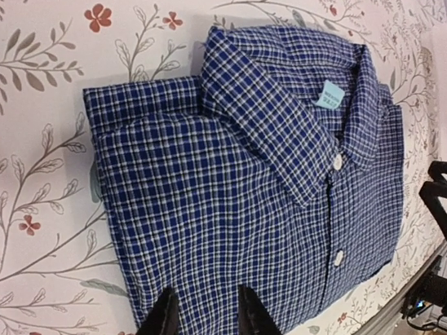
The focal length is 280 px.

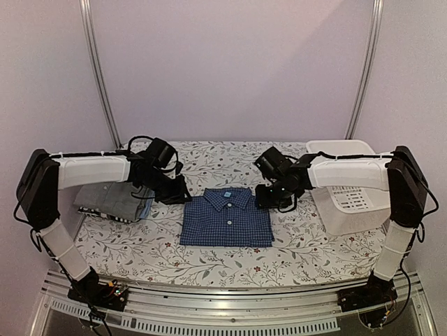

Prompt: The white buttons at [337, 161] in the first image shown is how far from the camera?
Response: Estimated at 19.4 centimeters.

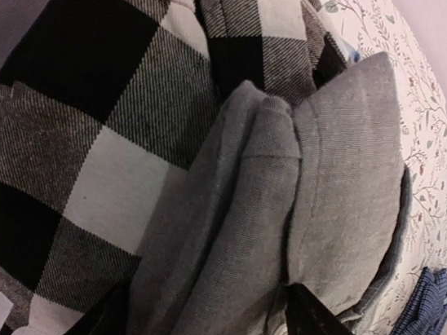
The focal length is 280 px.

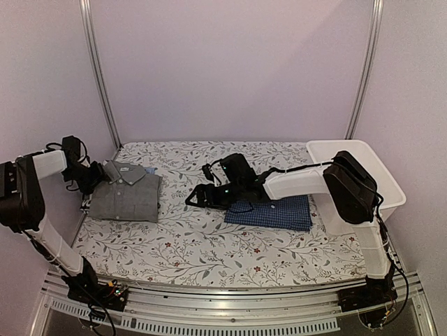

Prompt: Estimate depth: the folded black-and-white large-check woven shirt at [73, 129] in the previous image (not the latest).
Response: Around 7.8 centimeters.

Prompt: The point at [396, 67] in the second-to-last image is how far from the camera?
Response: The depth is 29.7 centimeters.

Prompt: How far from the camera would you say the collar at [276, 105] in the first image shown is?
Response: 15.5 centimeters, roughly.

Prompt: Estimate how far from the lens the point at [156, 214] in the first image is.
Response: Somewhere near 13.6 centimeters.

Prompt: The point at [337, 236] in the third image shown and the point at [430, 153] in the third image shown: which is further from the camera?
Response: The point at [430, 153] in the third image shown is further.

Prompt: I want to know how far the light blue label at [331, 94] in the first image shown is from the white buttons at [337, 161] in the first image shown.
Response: approx 5.0 centimeters

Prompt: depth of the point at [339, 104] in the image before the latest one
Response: The depth is 7.1 centimeters.

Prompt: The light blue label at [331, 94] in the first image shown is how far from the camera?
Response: Depth: 17.5 centimeters.

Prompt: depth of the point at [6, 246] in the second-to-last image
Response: The depth is 7.8 centimeters.

